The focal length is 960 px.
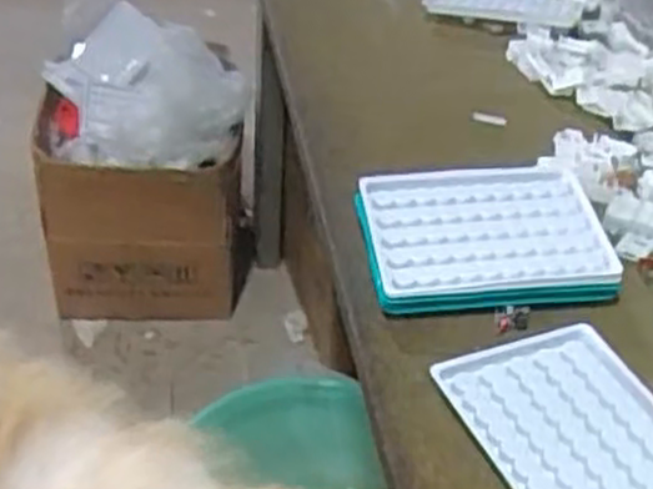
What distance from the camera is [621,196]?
23.52 inches

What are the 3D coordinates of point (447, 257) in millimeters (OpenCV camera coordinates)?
(66, 8, 517)

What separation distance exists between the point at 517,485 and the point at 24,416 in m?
0.223

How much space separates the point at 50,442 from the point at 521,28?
605 millimetres

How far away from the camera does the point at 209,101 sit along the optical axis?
1.393 metres

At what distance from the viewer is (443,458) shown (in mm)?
429

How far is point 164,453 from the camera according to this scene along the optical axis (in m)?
0.292

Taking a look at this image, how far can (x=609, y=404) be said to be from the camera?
45.7 centimetres

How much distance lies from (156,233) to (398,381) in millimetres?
1001

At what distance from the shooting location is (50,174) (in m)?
1.383

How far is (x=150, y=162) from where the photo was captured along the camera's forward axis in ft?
4.454

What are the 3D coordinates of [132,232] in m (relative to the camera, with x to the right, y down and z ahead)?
(-0.279, -0.014, 1.413)

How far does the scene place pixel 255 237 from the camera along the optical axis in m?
1.640

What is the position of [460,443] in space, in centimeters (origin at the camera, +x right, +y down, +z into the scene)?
(6.2, 9.3, 43.6)

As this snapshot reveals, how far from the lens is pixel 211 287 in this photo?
57.99 inches
